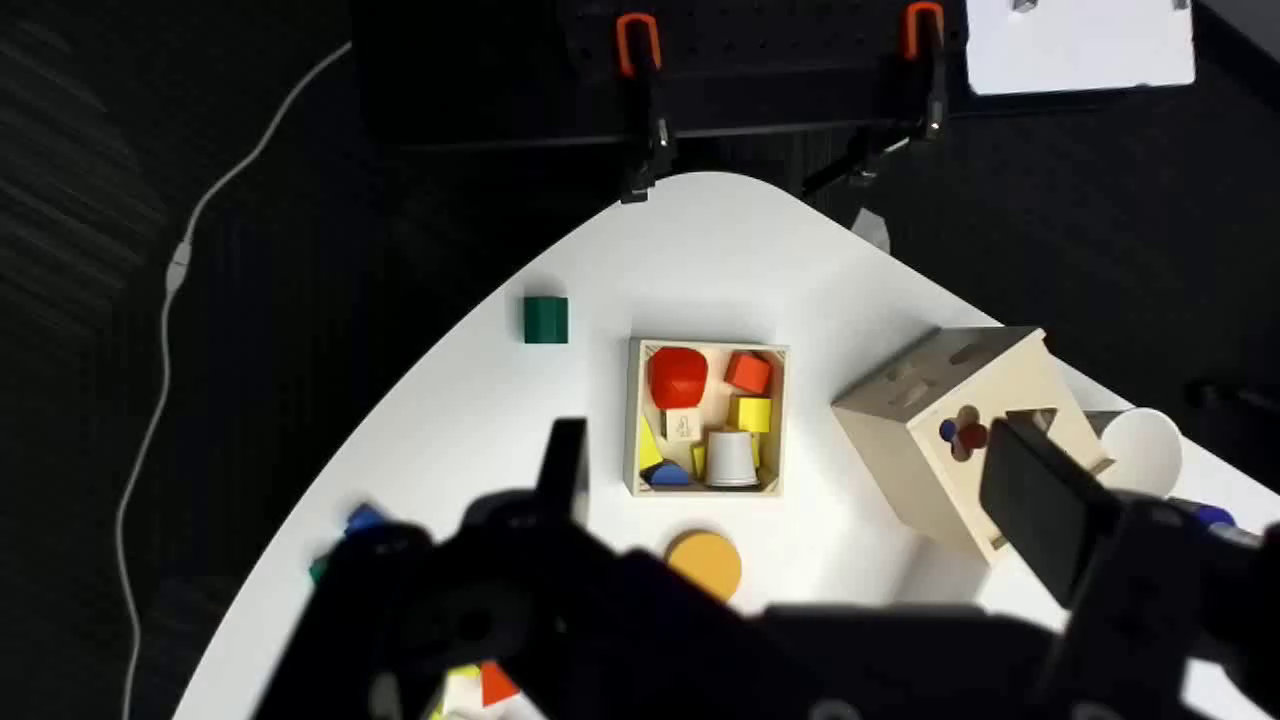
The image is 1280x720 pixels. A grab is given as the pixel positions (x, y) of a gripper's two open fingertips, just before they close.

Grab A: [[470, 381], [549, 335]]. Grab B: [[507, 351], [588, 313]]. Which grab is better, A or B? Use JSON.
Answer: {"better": "B", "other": "finger_hits_object"}

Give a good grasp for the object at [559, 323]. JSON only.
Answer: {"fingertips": [[512, 319], [575, 319]]}

